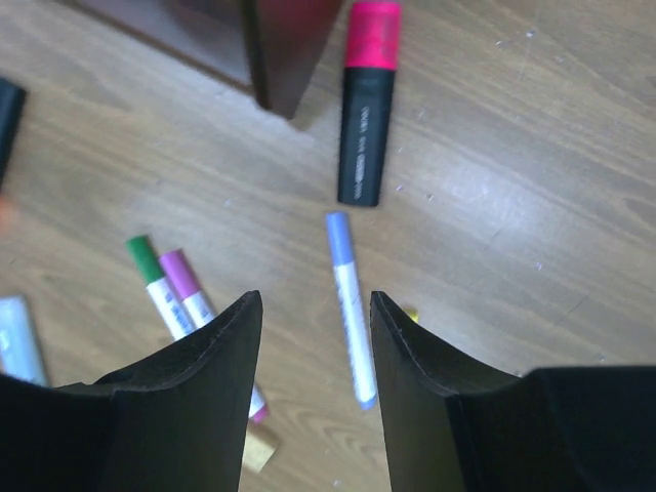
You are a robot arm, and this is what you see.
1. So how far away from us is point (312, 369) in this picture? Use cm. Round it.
It's about 26 cm away.
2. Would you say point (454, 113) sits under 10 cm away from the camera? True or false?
false
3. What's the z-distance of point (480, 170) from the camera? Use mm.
It's about 225 mm away.
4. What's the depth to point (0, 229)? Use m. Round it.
Its depth is about 0.27 m.
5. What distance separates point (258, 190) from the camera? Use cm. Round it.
Maybe 24 cm.
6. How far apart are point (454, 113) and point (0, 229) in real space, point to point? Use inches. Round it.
~12 in
